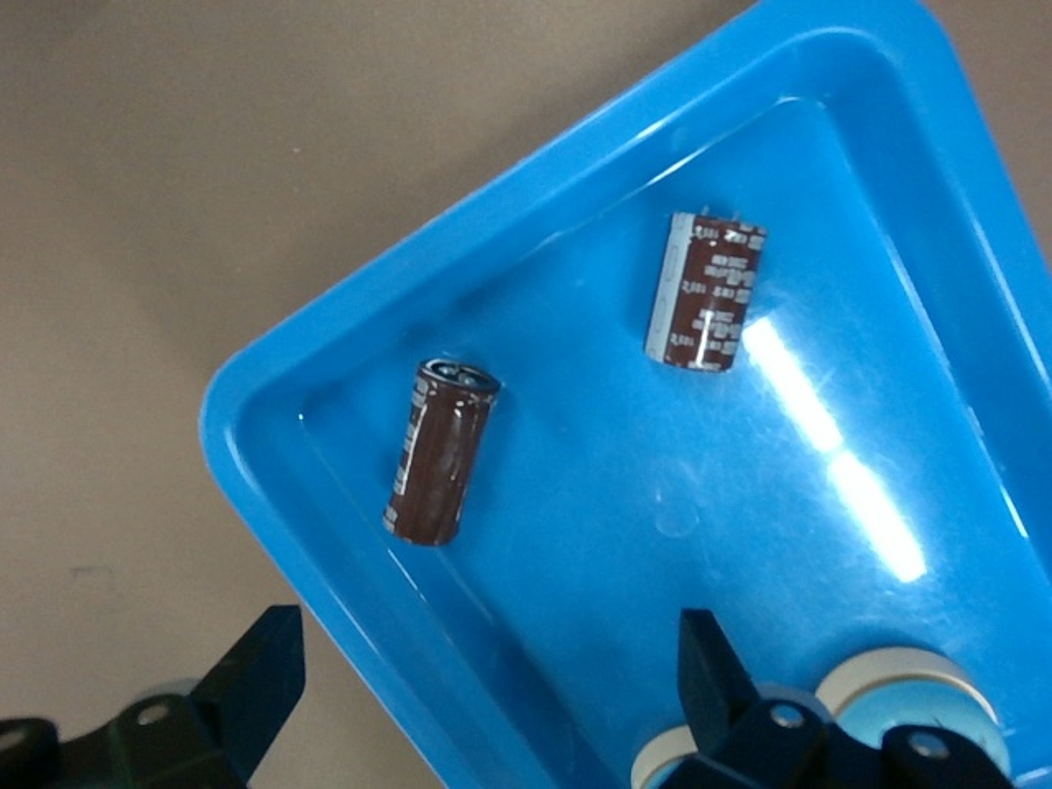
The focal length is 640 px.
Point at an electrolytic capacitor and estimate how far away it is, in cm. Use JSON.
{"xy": [439, 451], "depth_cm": 21.4}
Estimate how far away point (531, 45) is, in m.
0.205
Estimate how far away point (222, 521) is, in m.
0.267
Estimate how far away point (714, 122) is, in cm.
19.7
